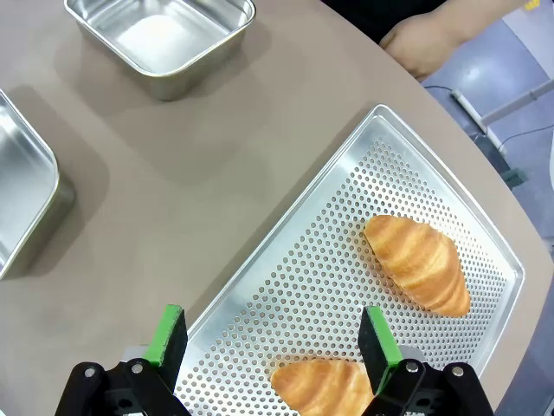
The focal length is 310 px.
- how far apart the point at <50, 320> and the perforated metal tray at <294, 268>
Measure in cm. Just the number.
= 23.0
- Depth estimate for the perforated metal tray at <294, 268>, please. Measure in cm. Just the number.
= 26.9
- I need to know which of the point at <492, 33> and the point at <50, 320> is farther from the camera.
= point at <492, 33>
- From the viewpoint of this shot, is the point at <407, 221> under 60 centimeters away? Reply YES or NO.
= YES
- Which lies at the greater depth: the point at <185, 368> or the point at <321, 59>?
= point at <321, 59>
